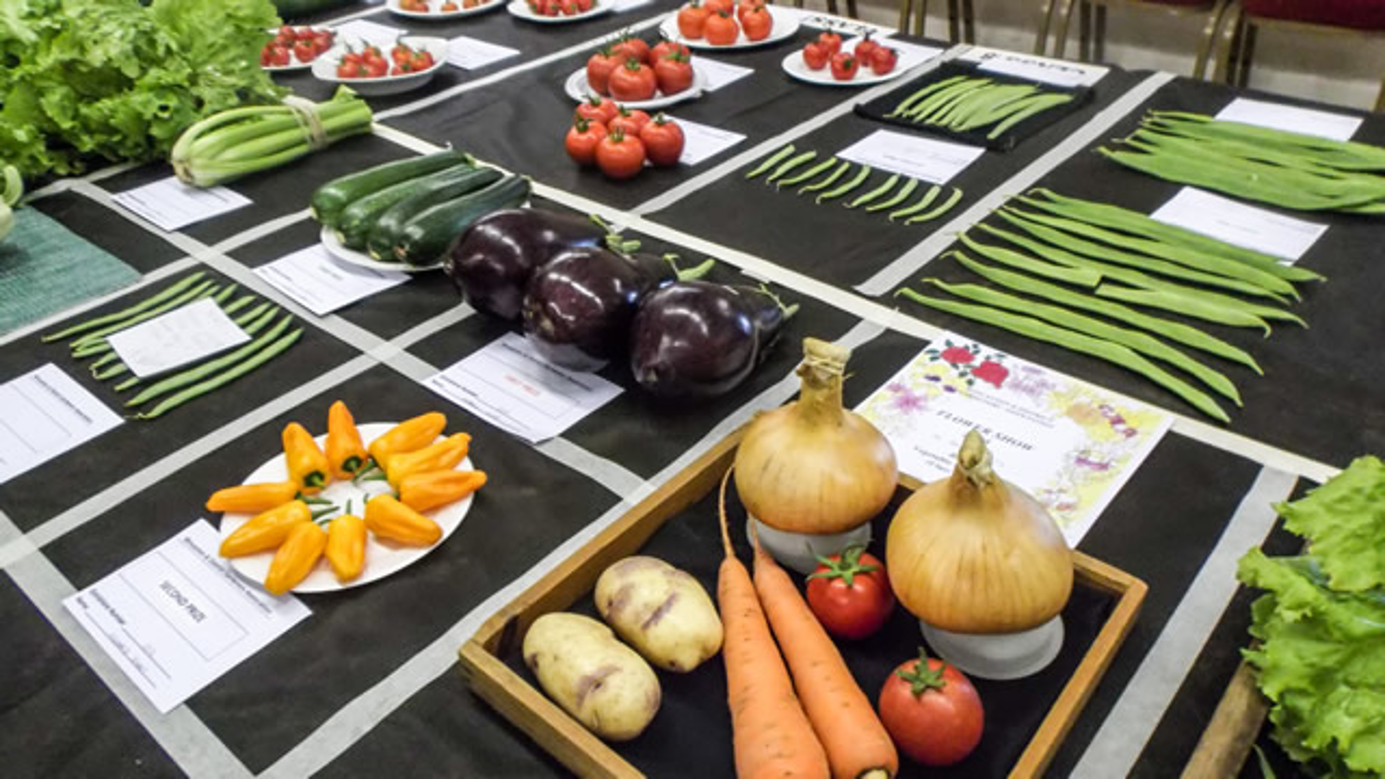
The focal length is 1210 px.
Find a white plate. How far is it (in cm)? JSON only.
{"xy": [338, 494], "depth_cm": 91.5}
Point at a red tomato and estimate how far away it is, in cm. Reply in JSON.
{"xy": [931, 710], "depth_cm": 68.3}
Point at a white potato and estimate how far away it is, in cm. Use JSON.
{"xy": [591, 674], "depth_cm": 72.1}
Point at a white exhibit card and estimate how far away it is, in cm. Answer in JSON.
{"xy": [1016, 427], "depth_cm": 96.3}
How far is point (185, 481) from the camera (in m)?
0.966
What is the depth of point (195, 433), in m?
1.017
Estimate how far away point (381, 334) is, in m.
1.137
